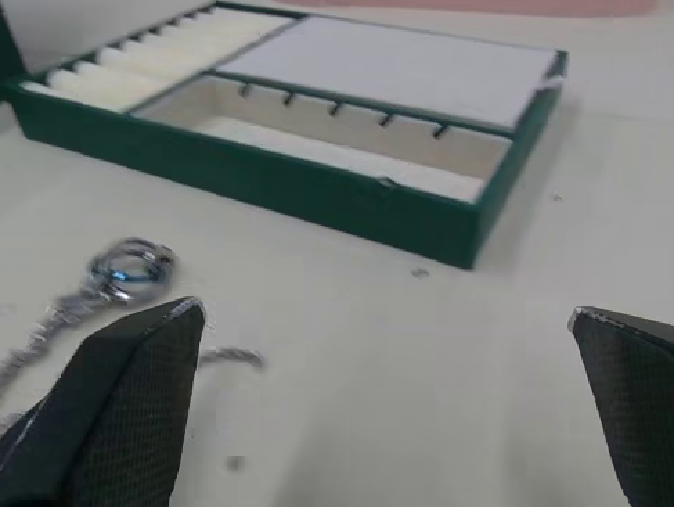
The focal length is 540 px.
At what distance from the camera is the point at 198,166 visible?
8.28 inches

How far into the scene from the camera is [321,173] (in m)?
0.18

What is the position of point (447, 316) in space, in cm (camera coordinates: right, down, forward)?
(3.2, 1.9, 15.7)

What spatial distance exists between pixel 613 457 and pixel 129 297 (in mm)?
131

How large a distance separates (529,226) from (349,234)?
0.211ft

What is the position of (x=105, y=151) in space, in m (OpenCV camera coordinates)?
(-0.097, -0.042, 0.230)

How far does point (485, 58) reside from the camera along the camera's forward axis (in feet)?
0.86

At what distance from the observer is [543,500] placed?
11.0 centimetres

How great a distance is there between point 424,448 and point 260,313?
6.1 cm

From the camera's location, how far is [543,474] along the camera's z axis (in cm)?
11.5

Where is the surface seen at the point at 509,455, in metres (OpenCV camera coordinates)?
(0.039, 0.046, 0.120)

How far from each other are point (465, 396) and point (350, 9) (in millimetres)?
356

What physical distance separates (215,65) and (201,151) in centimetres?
7.1

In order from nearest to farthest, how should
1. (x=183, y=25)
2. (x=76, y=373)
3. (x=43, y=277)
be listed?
1. (x=76, y=373)
2. (x=43, y=277)
3. (x=183, y=25)

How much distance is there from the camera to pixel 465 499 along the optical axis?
0.11 metres

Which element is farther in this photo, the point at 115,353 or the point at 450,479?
the point at 450,479

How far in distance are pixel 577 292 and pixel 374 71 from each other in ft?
0.47

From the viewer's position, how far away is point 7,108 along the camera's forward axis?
0.900 ft

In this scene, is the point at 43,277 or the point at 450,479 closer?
the point at 450,479

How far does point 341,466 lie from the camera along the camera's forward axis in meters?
0.12

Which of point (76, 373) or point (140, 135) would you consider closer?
point (76, 373)

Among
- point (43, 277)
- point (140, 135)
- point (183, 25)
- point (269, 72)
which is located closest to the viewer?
point (43, 277)

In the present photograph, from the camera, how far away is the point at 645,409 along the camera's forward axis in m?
0.08
